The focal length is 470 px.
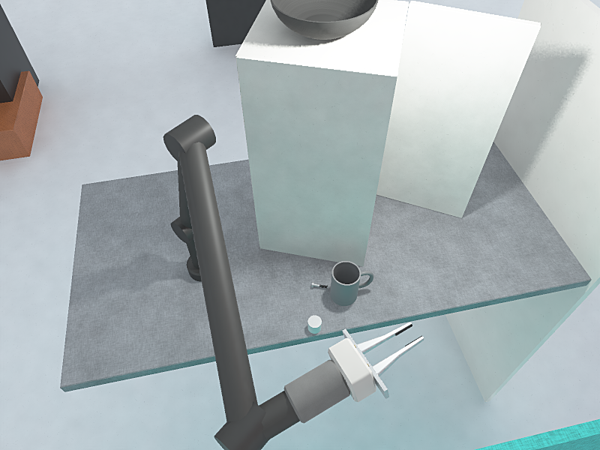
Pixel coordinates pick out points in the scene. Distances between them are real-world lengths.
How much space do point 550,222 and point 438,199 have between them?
1.028ft

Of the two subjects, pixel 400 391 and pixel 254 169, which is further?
pixel 400 391

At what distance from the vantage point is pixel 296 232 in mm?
1125

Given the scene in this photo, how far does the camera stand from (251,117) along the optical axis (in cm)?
88.0

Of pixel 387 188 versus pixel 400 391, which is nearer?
pixel 387 188

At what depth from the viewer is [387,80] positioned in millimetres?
758

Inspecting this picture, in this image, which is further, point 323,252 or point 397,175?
point 397,175

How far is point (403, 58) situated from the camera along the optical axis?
99.0 cm

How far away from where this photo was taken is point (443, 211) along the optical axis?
127.4 centimetres

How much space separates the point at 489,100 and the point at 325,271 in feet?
1.77

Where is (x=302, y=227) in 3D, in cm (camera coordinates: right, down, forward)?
(0.6, 0.6, 110.7)

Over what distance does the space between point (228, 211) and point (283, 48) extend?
0.58m

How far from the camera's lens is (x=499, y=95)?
38.23 inches

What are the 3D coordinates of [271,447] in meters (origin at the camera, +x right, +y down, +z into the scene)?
(-0.107, 0.824, 1.732)

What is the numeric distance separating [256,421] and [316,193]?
1.713 feet

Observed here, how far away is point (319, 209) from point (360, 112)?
28.3 centimetres

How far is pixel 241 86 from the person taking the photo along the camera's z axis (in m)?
0.83

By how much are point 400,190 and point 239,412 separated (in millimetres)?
828

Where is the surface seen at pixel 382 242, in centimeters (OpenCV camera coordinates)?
(21.7, 4.6, 122.2)

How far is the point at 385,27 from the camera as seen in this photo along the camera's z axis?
84.6cm

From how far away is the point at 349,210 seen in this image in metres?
1.02

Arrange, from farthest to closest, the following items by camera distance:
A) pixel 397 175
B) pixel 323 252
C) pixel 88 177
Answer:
pixel 88 177, pixel 397 175, pixel 323 252

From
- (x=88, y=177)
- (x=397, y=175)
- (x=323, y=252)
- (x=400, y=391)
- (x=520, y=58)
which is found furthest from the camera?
(x=88, y=177)
